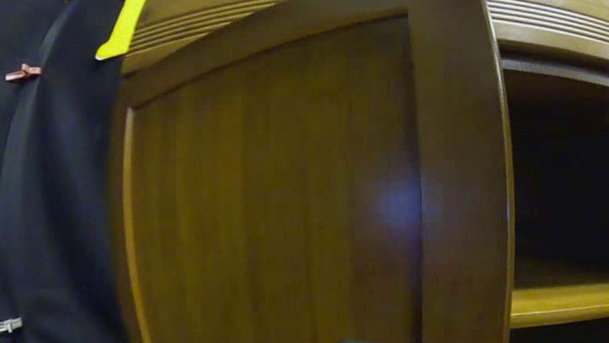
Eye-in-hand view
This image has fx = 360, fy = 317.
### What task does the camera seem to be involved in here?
Opening or closing a cabinet

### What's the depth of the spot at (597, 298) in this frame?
20.6 centimetres.

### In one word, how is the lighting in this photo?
Dim

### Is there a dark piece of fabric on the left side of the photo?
Yes, there is.

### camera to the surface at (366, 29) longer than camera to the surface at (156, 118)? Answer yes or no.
No.

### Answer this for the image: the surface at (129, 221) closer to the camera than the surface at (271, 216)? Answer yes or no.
No.

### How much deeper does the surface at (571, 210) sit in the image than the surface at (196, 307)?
26.4 centimetres.

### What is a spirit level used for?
A spirit level is used to check whether a surface is perfectly horizontal or vertical.

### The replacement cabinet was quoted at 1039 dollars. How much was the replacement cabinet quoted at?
1039 dollars

